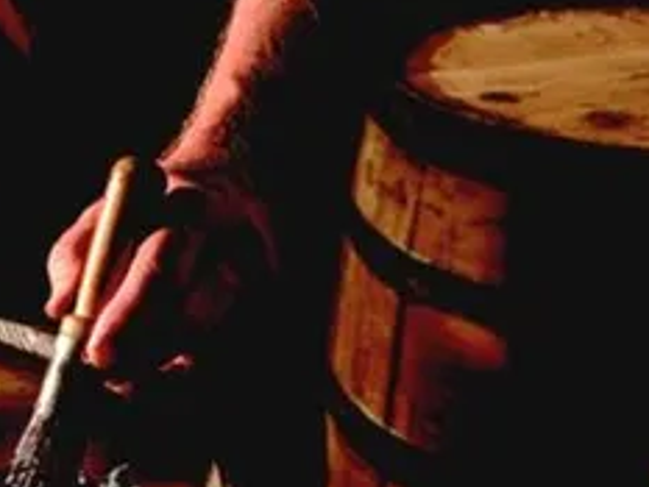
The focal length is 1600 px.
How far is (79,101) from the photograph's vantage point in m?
1.99

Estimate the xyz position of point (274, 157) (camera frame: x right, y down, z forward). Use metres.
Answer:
(-0.06, -0.10, 1.80)

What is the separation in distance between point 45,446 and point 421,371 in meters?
0.96

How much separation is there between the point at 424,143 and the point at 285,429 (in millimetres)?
775

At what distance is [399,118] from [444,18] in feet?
2.15

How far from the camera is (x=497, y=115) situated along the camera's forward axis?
82.9 inches

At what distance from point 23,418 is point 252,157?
38cm

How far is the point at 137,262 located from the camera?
1.45 metres

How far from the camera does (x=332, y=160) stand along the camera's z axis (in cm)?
256

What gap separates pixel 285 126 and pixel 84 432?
1.94 ft

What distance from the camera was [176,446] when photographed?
1548 mm

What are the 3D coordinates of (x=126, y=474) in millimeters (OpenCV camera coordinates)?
(-173, 203, 1403)

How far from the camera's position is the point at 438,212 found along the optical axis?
82.7 inches

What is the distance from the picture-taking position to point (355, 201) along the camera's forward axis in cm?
234

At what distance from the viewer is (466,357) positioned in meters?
2.13

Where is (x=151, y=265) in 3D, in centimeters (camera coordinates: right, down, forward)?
(-15, 2, 144)

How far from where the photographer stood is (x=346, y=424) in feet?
7.79
